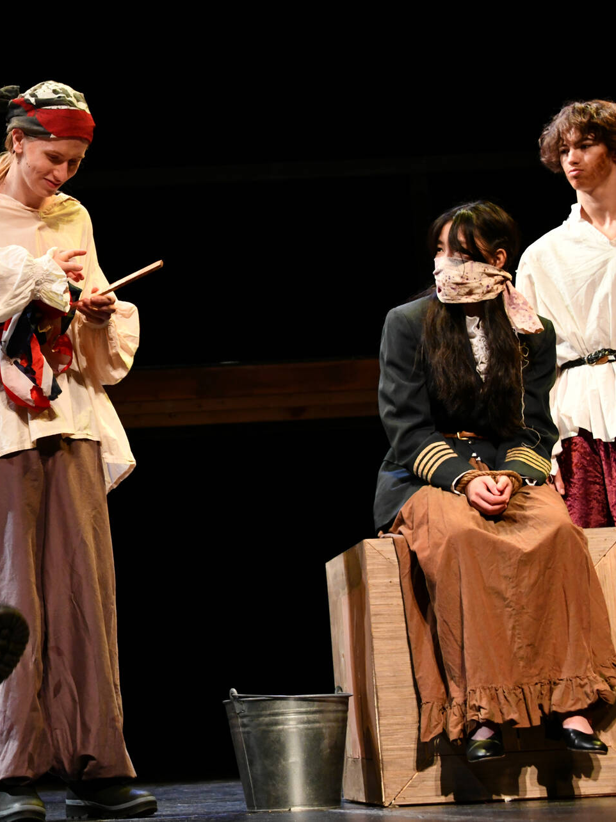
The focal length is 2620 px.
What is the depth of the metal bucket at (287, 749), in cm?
578.5
